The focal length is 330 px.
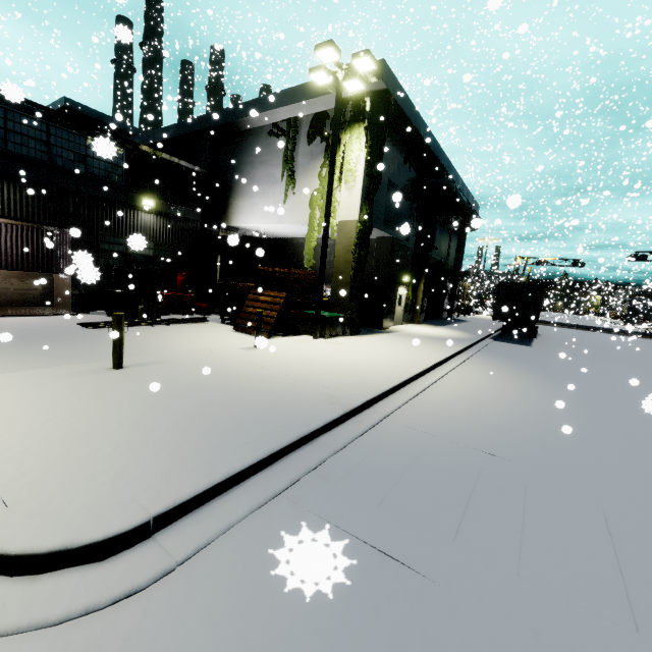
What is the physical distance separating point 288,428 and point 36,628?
9.84 ft

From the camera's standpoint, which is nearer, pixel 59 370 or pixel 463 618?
pixel 463 618

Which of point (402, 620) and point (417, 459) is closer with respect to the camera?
point (402, 620)

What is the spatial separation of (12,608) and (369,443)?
411cm

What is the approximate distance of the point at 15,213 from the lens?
11.9 meters

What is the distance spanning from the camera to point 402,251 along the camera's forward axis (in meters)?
19.5

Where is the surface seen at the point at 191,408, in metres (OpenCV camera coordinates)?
(-2.18, 1.32, 5.25)

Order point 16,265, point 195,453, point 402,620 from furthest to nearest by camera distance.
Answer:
point 16,265 → point 195,453 → point 402,620

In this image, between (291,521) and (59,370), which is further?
(59,370)

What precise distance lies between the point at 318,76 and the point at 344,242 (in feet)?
19.8

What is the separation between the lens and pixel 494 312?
784 inches

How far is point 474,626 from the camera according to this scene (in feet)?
8.13

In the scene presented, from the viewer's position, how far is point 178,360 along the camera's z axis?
313 inches

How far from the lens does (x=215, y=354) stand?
892 centimetres

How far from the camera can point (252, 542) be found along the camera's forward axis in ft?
10.00

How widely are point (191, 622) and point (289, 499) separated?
150cm

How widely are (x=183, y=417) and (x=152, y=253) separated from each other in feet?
46.4

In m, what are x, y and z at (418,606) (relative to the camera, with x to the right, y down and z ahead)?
(0.73, 2.23, 2.59)

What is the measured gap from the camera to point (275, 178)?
1656 centimetres

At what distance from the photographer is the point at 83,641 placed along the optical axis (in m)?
2.13

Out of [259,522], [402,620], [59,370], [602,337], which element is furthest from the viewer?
[602,337]

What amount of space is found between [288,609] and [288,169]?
16.7 meters

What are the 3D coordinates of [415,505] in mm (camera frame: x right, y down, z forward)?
(1038, 2094, 3797)
